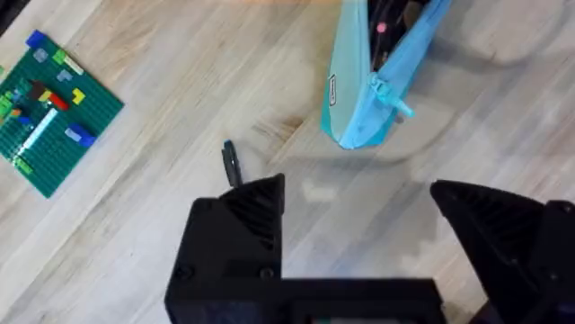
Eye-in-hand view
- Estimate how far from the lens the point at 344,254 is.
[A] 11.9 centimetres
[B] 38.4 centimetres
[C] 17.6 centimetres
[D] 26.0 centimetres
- B
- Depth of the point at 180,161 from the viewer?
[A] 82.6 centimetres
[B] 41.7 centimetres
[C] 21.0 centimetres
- B
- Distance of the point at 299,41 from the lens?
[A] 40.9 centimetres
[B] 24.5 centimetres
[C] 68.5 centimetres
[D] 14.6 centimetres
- A
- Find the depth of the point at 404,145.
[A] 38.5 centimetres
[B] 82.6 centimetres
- A
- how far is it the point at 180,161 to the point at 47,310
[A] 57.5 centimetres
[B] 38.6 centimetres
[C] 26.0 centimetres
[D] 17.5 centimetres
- C
